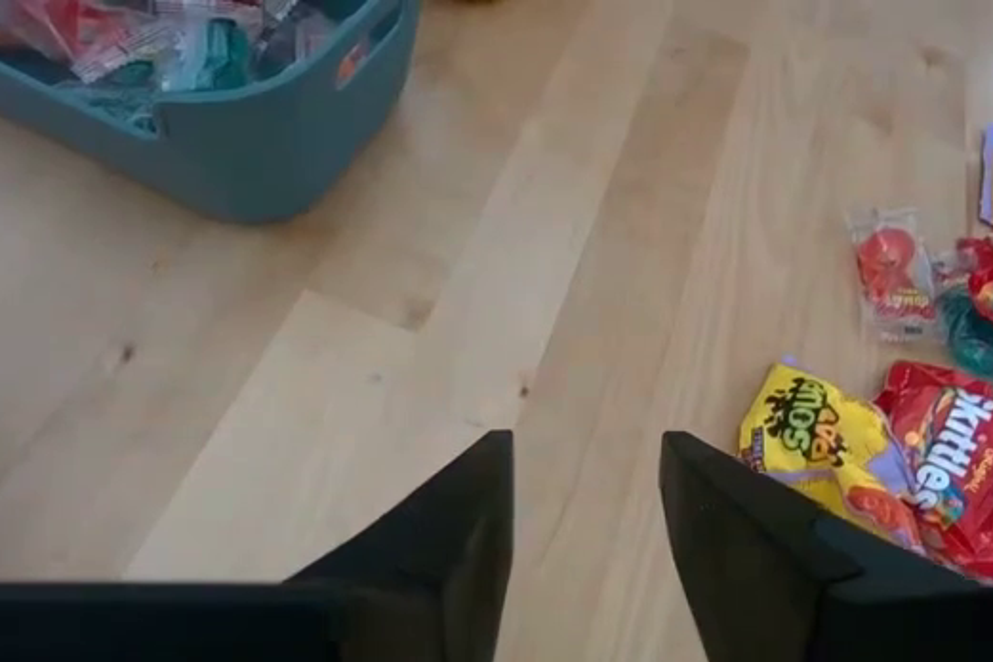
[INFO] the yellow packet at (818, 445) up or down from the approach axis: down
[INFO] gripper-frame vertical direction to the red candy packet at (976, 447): down
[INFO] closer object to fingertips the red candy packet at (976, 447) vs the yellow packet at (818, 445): the yellow packet
